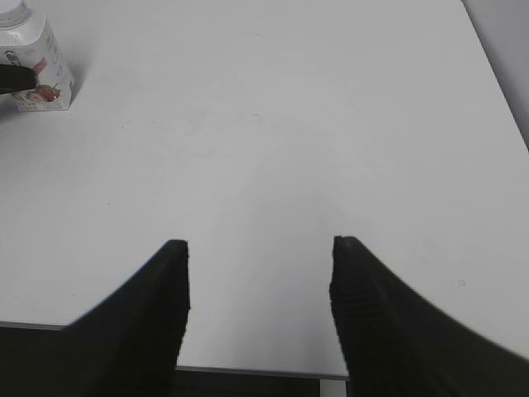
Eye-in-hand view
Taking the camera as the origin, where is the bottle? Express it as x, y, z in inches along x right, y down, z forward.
[-8.6, -5.0, 14.7]
